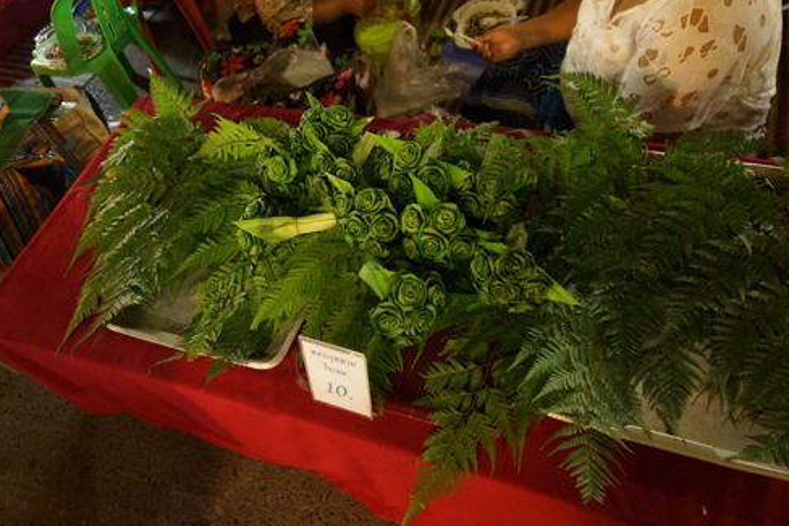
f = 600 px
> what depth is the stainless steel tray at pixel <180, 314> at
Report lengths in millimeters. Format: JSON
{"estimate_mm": 835}
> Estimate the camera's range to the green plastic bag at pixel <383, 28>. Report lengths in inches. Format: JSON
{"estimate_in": 61.2}
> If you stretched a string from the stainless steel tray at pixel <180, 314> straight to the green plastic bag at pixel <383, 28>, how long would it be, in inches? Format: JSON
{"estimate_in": 40.3}
